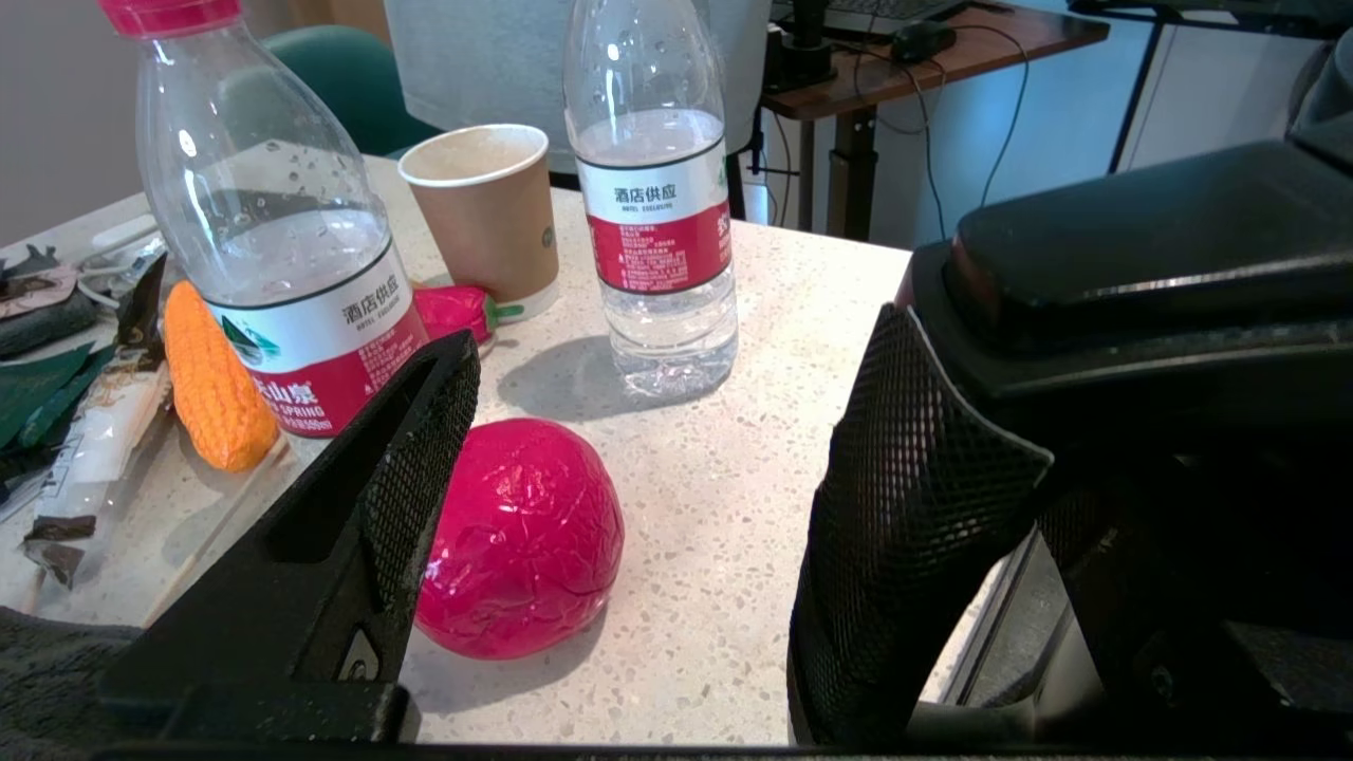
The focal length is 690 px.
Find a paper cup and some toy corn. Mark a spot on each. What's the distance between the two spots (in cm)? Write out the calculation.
Paper cup: at (486, 206), depth ≈ 35.3 cm
Toy corn: at (212, 385), depth ≈ 32.0 cm
Difference across the image ≈ 15.1 cm
Depth difference = 35.3 - 32.0 = 3.3 cm
Distance = √(difference across the image² + depth difference²) = √(15.1² + 3.3²) = 15.5 cm
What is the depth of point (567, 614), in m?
0.217
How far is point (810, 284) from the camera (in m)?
0.411
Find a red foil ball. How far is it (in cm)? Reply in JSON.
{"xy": [523, 539], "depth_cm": 20.3}
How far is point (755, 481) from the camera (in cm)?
29.6
